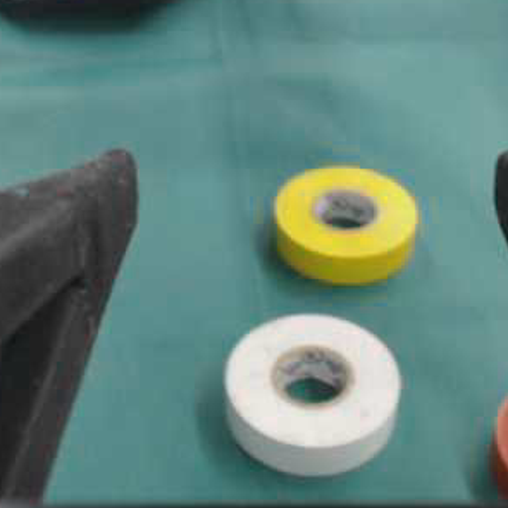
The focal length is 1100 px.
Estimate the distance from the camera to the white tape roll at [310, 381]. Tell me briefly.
19.6 inches or so.
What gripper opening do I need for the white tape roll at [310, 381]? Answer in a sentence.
It measures about 2.9 inches.
